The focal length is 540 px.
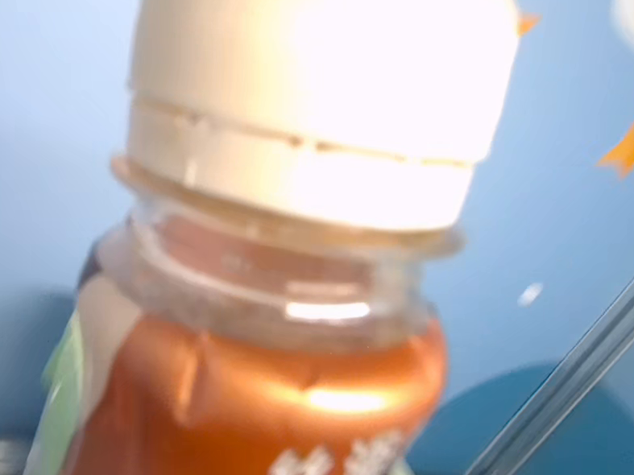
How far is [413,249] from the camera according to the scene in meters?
0.073

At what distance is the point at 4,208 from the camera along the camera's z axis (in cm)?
42.0

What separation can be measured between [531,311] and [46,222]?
0.627 m

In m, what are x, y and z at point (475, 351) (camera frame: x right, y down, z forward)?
(0.193, 0.139, 0.820)

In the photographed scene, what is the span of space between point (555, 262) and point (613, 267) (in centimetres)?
9.5

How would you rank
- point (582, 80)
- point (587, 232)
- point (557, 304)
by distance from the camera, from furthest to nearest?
point (557, 304), point (587, 232), point (582, 80)

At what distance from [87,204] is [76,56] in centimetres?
13.0

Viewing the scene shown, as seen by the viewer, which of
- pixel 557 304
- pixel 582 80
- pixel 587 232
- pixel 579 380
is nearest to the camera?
pixel 582 80

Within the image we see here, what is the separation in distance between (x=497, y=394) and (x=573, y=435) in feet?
0.357

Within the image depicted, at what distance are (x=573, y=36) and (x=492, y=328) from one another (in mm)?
359

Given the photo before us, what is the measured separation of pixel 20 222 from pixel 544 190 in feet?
1.840

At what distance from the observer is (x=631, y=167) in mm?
727

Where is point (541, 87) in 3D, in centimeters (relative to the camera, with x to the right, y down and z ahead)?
(20.5, -13.9, 60.5)

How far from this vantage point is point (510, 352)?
0.850m

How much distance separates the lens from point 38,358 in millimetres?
524

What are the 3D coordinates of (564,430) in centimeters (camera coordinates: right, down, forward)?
(32.8, 25.1, 92.1)

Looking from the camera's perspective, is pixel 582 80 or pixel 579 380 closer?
pixel 582 80

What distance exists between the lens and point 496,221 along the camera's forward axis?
27.20 inches

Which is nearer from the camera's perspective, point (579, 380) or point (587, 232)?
point (587, 232)

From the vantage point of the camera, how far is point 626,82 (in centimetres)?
64.6

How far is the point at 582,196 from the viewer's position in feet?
2.377

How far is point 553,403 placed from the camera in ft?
3.015
